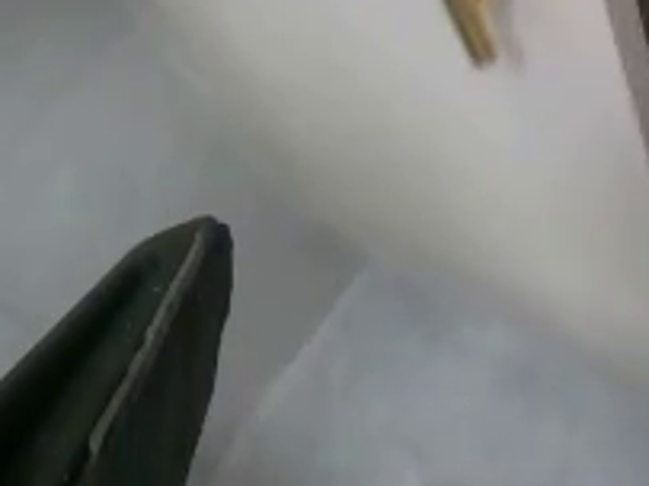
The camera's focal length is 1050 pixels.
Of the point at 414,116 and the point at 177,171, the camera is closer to the point at 414,116.
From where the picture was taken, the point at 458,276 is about 87 centimetres away.
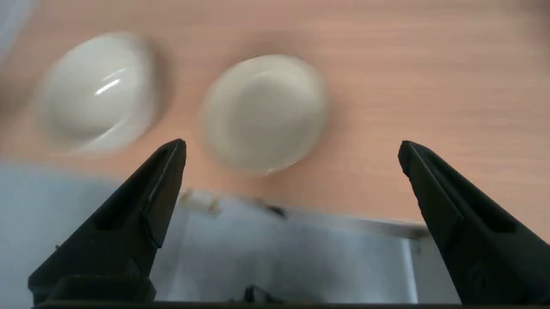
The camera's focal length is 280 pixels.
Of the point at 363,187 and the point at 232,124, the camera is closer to the point at 363,187.
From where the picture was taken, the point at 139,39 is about 44 centimetres away.
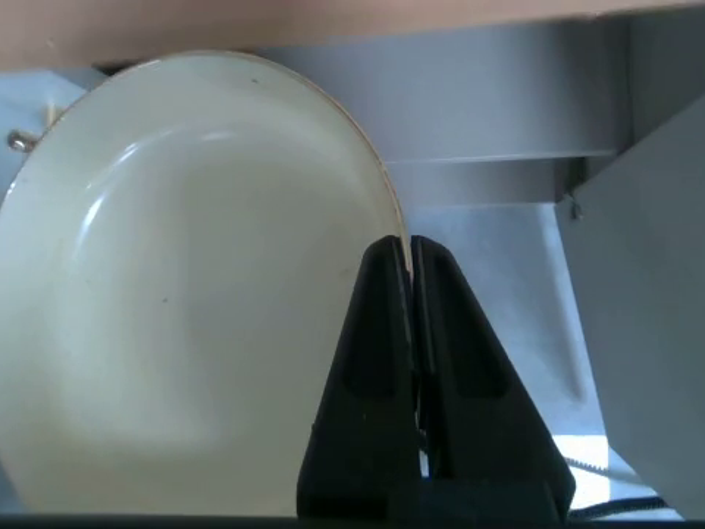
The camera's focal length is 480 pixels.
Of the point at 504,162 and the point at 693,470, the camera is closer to the point at 693,470.
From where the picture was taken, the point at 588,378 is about 83 centimetres away.
